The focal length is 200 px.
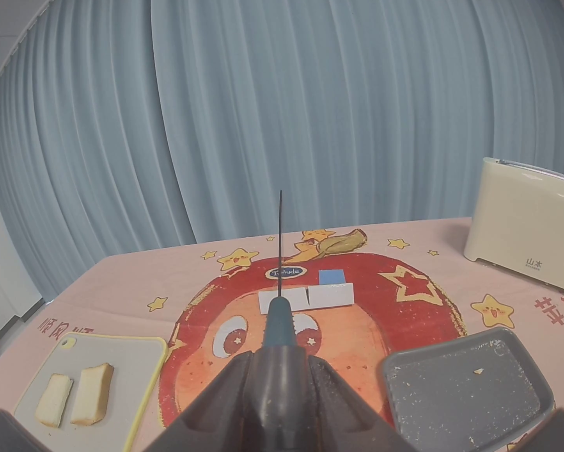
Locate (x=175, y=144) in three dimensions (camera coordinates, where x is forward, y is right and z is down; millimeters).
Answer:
(853, -486, -386)

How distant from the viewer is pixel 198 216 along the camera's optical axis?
3.200 feet

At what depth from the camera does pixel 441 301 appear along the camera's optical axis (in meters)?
0.201

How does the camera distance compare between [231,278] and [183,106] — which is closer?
[231,278]

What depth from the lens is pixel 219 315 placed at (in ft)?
0.813

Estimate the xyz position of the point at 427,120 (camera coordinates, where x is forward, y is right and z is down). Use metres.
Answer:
(0.747, 0.642, -0.493)

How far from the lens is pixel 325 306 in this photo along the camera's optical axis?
22.8 cm

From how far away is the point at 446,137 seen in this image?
748 mm

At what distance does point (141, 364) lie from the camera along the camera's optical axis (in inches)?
6.86

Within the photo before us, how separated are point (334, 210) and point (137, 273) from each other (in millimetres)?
817

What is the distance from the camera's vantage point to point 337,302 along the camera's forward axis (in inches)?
8.91

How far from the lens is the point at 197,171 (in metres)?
0.929

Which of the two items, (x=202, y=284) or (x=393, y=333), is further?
(x=202, y=284)

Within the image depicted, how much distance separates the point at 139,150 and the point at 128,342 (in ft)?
3.369

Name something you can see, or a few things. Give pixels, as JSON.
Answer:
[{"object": "dark grey tray-like plate", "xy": [463, 394]}, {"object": "cream toaster", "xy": [537, 221]}]

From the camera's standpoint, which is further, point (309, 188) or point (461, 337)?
point (309, 188)

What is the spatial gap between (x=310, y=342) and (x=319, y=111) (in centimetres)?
86.6

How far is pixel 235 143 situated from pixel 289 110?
0.931 ft
